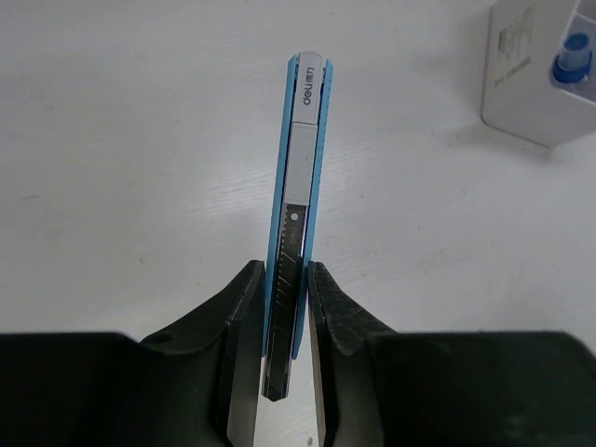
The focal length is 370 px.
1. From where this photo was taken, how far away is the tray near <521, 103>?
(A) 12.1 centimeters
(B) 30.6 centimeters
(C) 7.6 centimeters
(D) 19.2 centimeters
(B)
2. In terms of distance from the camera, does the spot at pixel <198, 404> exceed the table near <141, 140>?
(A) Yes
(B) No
(B)
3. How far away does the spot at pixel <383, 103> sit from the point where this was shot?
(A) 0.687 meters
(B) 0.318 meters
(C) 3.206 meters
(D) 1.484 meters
(B)
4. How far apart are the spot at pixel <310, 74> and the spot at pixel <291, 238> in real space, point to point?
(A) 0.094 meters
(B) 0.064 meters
(B)
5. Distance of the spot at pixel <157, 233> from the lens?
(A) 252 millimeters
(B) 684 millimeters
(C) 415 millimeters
(A)
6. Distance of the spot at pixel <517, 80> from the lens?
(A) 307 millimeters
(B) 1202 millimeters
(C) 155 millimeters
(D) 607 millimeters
(A)
